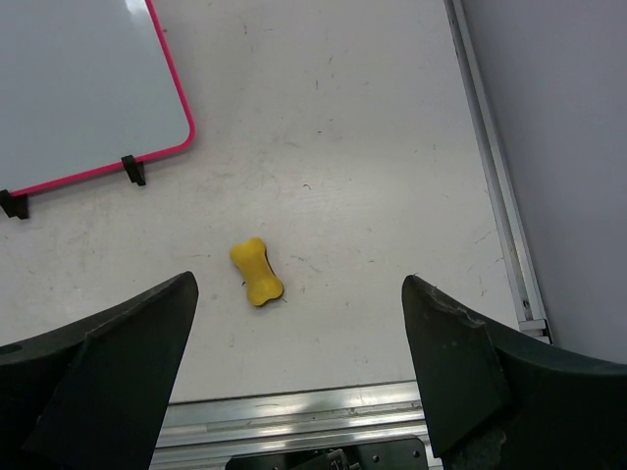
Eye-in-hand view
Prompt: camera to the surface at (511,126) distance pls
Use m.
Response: The surface at (511,126) appears at a camera distance of 0.475 meters.

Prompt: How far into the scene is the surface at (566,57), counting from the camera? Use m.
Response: Measured from the camera, the surface at (566,57) is 0.373 meters away.

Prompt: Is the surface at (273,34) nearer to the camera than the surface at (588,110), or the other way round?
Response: In the comparison between the surface at (588,110) and the surface at (273,34), the closer to the camera is the surface at (588,110).

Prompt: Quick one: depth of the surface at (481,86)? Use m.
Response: The camera is separated from the surface at (481,86) by 0.502 meters.

